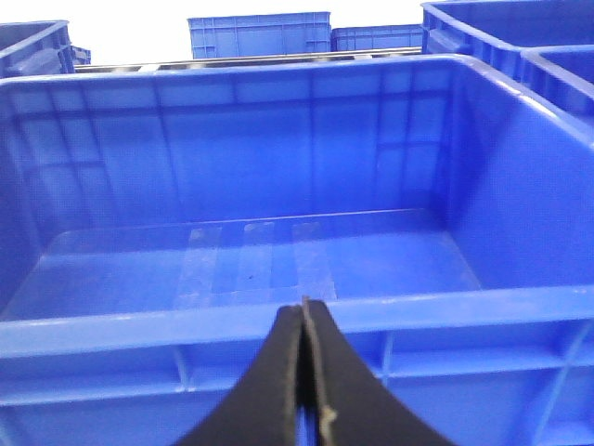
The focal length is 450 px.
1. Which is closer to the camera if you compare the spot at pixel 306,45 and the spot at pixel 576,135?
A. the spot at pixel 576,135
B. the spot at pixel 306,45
A
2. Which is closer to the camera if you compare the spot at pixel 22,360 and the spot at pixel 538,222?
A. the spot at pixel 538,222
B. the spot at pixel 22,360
B
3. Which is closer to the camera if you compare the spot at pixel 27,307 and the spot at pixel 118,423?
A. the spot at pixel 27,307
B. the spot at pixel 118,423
B
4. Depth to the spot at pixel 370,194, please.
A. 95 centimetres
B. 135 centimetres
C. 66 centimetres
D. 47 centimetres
D
